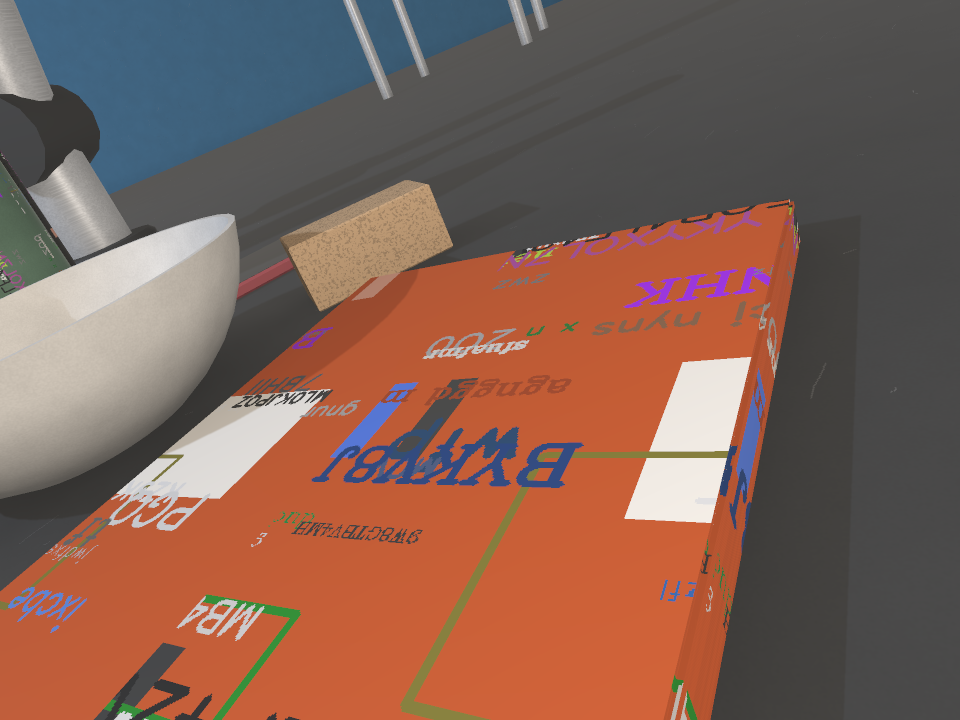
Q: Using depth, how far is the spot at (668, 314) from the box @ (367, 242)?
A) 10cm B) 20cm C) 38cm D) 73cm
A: B)
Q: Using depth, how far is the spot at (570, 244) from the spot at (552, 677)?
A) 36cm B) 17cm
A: B)
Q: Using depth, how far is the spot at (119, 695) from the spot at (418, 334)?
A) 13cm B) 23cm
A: A)
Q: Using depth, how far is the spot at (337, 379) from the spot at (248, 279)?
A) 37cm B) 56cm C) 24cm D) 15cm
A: C)
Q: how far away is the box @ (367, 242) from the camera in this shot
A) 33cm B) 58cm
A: A)
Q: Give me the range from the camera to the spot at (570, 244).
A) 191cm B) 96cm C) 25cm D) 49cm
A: C)
